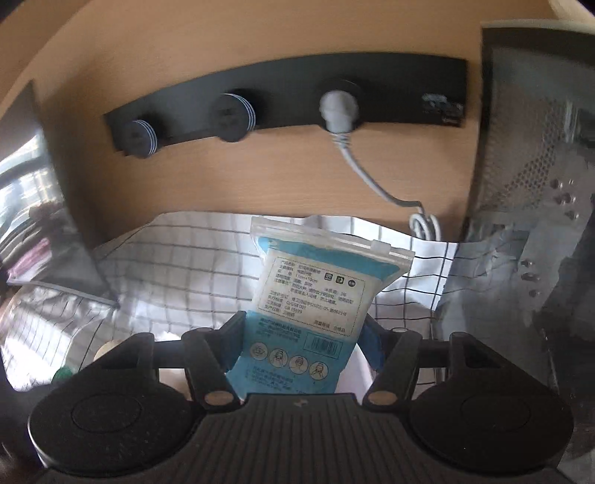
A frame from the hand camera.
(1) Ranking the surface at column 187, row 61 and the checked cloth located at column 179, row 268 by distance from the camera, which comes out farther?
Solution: The checked cloth located at column 179, row 268.
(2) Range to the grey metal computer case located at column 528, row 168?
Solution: 20.3 cm.
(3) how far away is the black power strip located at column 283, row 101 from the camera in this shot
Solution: 26.2 cm.
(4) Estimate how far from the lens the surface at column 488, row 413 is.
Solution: 4.2 cm.
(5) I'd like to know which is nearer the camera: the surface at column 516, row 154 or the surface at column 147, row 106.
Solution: The surface at column 516, row 154.
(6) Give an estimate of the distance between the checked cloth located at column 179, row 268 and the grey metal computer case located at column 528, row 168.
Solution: 52.3 cm.
